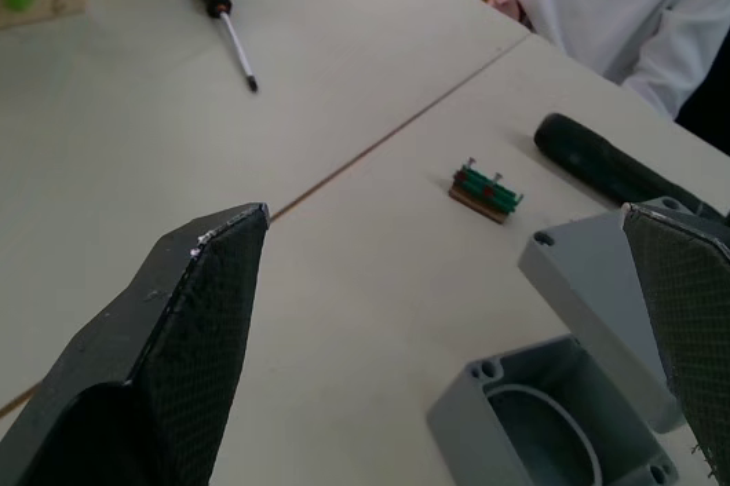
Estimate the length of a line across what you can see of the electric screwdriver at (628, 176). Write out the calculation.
Physical span ≈ 3.8 cm
Edges: (612, 201), (638, 162)
Span in the image = √((638 − 612)² + (201 − 162)²) = 47 px
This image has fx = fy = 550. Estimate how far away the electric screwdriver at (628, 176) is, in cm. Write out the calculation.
Depth = focal length × physical span / span in the image = 550 × 3.8 / 47 = 44.5 cm
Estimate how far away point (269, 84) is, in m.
0.399
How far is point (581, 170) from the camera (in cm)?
45.4
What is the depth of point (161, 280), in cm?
6.9
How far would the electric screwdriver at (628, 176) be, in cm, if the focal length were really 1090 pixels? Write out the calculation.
Depth = focal length × physical span / span in the image = 1090 × 3.8 / 47 = 88.1 cm
